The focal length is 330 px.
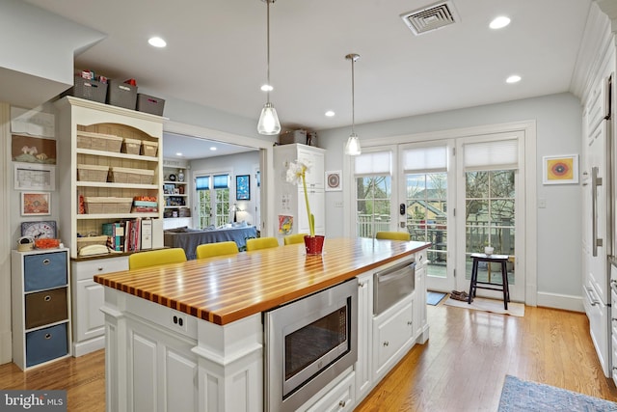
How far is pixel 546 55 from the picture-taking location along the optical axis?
9.40ft

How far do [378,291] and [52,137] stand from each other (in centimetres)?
302

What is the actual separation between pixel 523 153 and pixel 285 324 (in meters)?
4.02

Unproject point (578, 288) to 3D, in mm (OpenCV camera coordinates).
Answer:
(3077, 932, 3766)

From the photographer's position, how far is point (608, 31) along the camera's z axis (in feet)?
7.09

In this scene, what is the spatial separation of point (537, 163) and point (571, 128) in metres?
0.49

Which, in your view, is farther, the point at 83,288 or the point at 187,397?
the point at 83,288

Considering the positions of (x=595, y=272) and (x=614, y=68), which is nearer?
(x=614, y=68)

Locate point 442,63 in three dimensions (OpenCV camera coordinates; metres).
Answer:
(1.21, -1.30, 3.01)

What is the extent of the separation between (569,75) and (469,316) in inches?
105

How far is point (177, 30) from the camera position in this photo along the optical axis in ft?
7.91

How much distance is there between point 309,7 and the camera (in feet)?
7.03

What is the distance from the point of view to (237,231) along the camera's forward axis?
709cm

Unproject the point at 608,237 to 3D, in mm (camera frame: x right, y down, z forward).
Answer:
(2066, 219, 2277)

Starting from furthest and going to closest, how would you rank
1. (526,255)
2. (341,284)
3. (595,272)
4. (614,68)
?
(526,255)
(595,272)
(614,68)
(341,284)

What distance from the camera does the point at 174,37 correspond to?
250cm

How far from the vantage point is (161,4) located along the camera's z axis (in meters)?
2.10

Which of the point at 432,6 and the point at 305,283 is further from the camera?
the point at 432,6

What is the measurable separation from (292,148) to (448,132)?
2236 millimetres

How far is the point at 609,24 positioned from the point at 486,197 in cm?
250

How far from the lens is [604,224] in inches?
91.0

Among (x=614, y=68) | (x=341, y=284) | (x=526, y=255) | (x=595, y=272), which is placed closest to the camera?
(x=341, y=284)

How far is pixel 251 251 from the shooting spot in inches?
109
